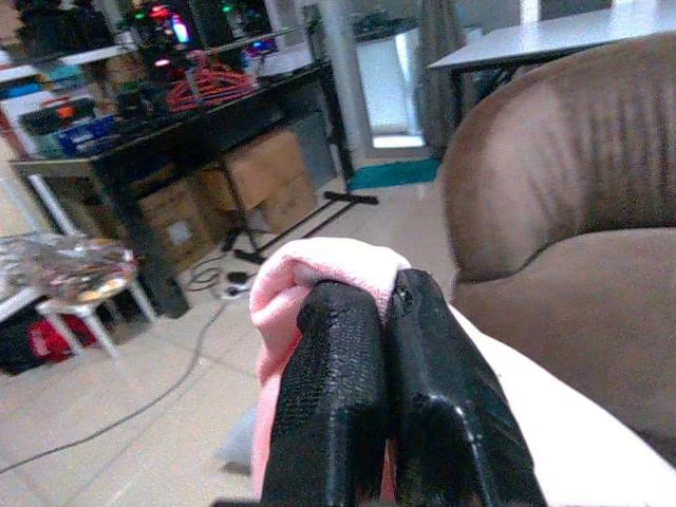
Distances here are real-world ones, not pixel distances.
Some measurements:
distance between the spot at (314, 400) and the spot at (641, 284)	84 cm.
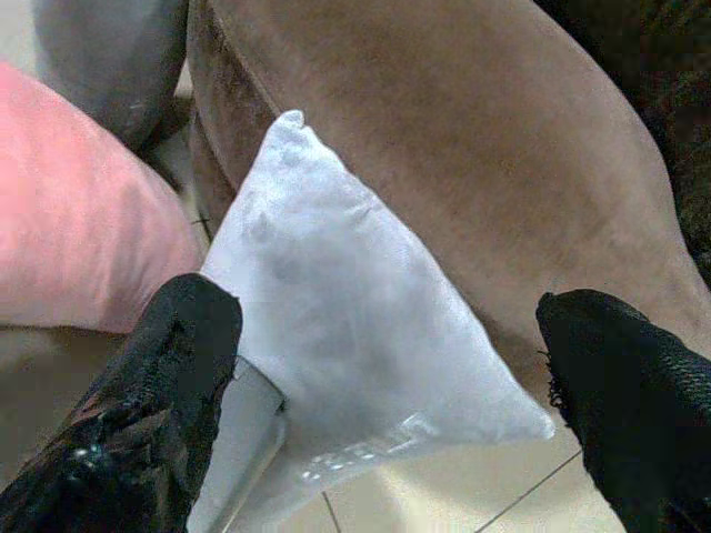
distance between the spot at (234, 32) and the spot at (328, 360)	29 cm.
